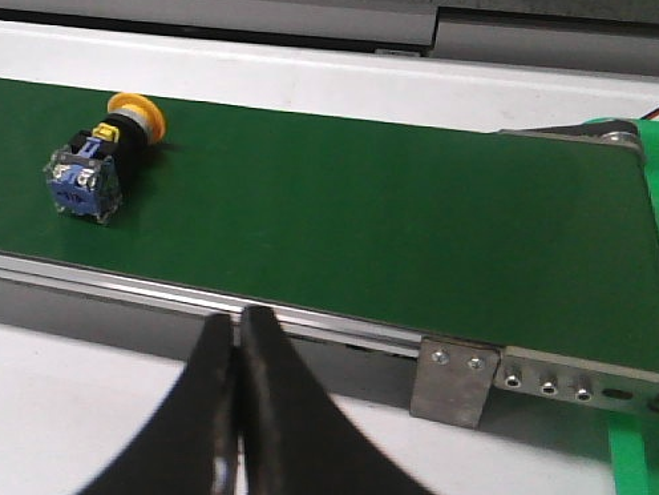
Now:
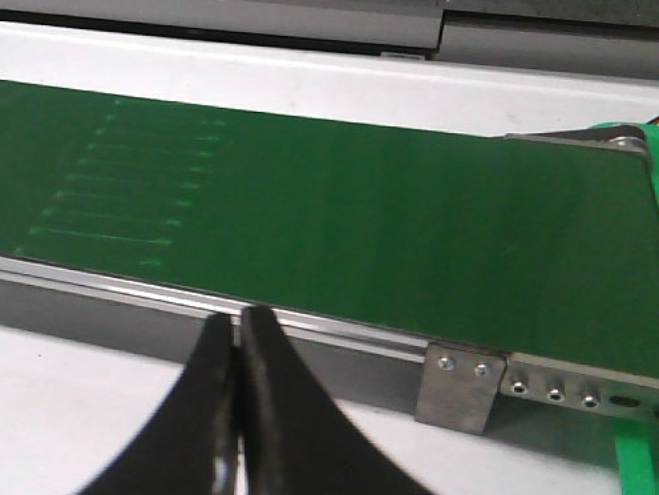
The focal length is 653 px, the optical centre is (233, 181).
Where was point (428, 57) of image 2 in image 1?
[423, 54]
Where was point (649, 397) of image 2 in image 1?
[641, 389]
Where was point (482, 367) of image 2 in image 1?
[476, 361]
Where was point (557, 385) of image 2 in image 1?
[550, 378]
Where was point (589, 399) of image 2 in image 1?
[582, 392]
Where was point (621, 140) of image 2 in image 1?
[613, 135]
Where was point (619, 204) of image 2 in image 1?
[612, 199]
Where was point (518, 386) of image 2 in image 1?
[512, 380]
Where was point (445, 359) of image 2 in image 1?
[439, 354]
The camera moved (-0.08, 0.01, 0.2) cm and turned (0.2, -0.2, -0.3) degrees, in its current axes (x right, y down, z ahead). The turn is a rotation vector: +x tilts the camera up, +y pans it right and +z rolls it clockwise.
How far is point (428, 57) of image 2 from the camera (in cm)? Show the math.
In image 1: (423, 54)
Lens distortion: small
Without the rotation = (423, 54) rotated by (-0.2, 0.2, 0.3) degrees = (426, 57)
Shift in x = 426 - 428 = -2 px, too small to triangulate
Estimated depth: about 58.0 cm
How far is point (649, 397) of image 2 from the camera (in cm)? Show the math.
In image 1: (641, 389)
Lens distortion: small
Without the rotation = (641, 389) rotated by (-0.2, 0.2, 0.3) degrees = (644, 394)
Shift in x = 644 - 649 = -5 px, too small to triangulate
Estimated depth: about 27.4 cm
